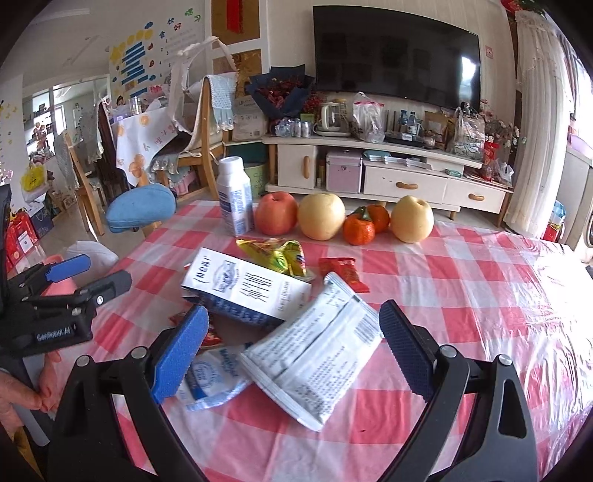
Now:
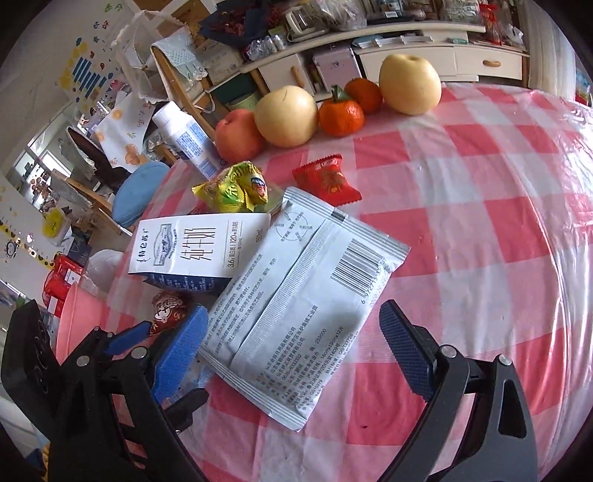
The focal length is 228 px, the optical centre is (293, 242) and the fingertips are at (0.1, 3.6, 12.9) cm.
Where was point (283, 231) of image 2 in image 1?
[328, 298]
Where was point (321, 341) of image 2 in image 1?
[344, 368]
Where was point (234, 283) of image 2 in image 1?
[293, 321]
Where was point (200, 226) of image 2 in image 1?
[260, 275]
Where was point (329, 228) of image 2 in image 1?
[353, 304]
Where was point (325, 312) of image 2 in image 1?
[349, 351]
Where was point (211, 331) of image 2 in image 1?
[270, 350]
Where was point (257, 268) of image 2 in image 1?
[311, 316]
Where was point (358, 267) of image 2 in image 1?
[368, 329]
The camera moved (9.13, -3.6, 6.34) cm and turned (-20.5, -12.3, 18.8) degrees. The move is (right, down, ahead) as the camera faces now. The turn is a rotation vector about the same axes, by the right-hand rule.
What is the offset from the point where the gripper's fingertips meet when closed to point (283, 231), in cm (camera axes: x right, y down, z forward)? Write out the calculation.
Same point in image 1: (328, 298)
Lens distortion: small
Without the rotation = (328, 298) rotated by (20.5, 12.3, -18.8) degrees = (383, 194)
Disparity in x = 383 − 283 = 100 px
Pixels from centre = 383 − 293 = 90 px
Depth = (focal length × move right − pixels from centre × move ahead) / disparity = (228 × 9.13 − 90 × 6.34) / 100 = (2081.64 − 570.6) / 100 = 1511.04 / 100 = 15.1 cm
Right of the camera = (x − centre x) × depth / focal length = (283 − 293) × 15.1 / 228 = -0.7 cm
Down from the camera = (y − centre y) × depth / focal length = (231 − 242) × 15.1 / 228 = -0.7 cm
From the fingertips = (right, down, depth) − fingertips = (-0.7, -0.7, 15.1) − (0.1, 3.6, 12.9) = (-0.8, -4.3, 2.2) cm
Would closing now pinch that exact spot? no
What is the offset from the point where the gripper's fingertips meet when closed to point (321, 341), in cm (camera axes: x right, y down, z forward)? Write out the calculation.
Same point in image 1: (344, 368)
Lens distortion: too large to triangulate
Depth ≈ 12.0 cm
Right of the camera ≈ 1.6 cm
Down from the camera ≈ 5.6 cm
From the fingertips = (right, down, depth) − fingertips = (1.6, 5.6, 12.0) − (0.1, 3.6, 12.9) = (1.5, 2.0, -0.9) cm
Would closing now pinch that exact spot? maybe
